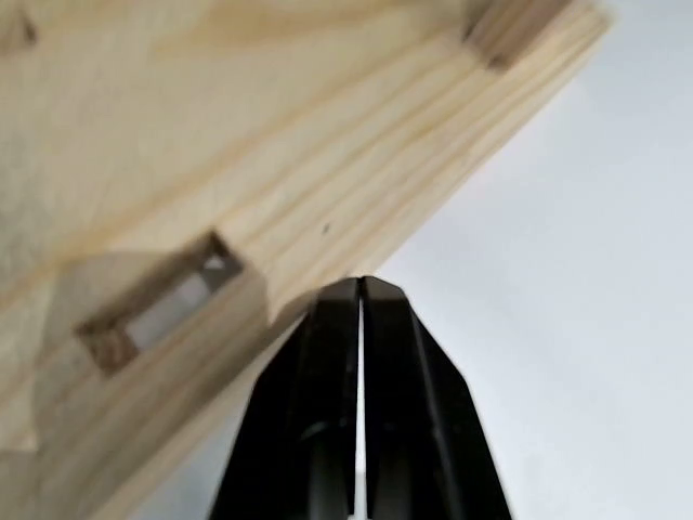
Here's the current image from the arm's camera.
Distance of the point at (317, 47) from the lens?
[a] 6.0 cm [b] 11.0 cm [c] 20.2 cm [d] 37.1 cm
[b]

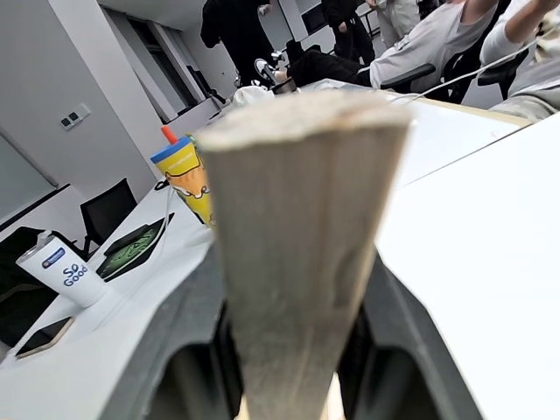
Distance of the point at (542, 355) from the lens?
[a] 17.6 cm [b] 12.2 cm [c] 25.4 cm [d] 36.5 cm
[a]

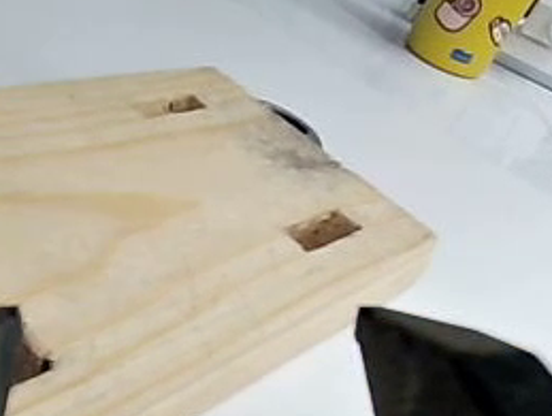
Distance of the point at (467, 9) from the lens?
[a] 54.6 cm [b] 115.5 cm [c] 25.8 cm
[a]

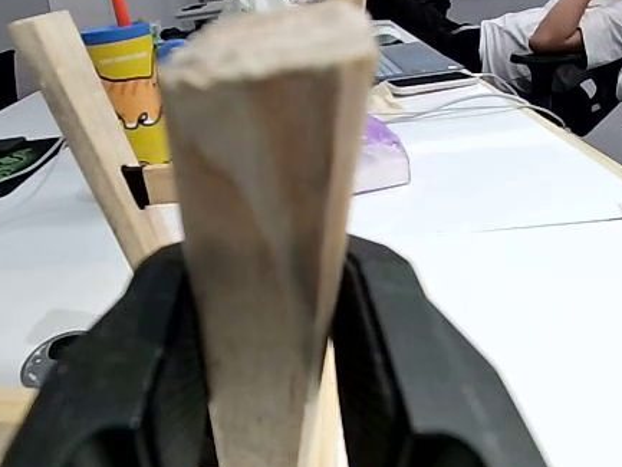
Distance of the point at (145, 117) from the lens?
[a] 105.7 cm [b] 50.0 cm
[b]

